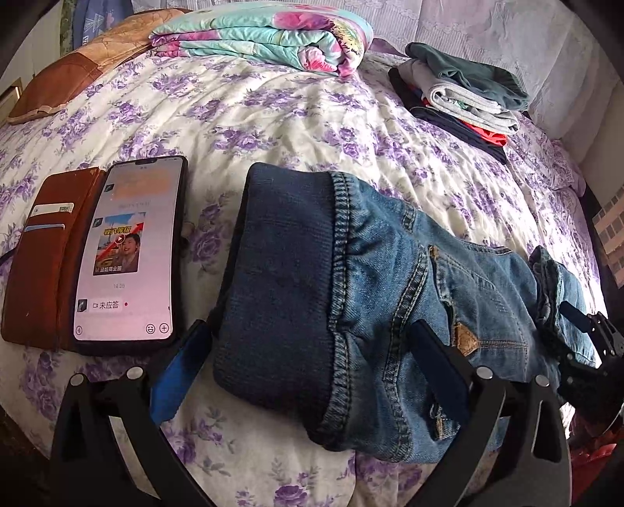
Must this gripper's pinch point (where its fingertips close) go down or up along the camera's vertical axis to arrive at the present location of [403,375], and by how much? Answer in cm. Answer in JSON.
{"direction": "down", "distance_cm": 1.9}

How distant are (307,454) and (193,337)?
78 mm

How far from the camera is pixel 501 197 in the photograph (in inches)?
10.90

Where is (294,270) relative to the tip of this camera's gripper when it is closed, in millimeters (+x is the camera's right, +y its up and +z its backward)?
(-6, 30, 37)

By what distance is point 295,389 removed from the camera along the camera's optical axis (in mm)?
73

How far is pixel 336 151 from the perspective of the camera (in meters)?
0.197

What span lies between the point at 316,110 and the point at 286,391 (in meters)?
0.253

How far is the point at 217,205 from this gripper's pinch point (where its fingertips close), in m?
0.094

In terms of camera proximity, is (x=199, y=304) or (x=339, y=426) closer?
(x=339, y=426)

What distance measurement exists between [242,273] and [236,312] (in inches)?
0.63

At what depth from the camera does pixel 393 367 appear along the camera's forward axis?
0.308 feet

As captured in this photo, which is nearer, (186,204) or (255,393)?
(255,393)

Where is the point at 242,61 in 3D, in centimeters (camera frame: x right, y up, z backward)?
(-11.1, 32.0, -28.7)

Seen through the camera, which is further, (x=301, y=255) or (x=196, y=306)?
(x=196, y=306)

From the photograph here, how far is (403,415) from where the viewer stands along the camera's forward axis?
0.254 feet

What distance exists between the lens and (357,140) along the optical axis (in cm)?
22.1

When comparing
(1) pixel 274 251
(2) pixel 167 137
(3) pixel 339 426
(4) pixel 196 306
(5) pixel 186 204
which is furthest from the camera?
(2) pixel 167 137

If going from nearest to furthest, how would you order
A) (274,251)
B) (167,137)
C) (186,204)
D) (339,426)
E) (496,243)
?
(339,426), (274,251), (186,204), (167,137), (496,243)

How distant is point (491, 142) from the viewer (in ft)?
1.225

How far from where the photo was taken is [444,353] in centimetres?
7.6

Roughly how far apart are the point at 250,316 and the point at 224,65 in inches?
15.37

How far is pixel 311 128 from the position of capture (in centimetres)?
20.7

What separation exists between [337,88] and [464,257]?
28.0 cm

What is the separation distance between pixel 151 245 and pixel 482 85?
0.535 meters

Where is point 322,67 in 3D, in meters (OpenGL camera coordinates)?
(0.020, 0.310, -0.303)

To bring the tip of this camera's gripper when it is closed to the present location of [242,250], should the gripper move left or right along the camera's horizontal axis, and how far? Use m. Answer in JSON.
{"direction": "left", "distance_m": 0.027}

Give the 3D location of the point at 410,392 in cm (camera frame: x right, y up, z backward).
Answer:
(4.6, -6.2, -9.0)
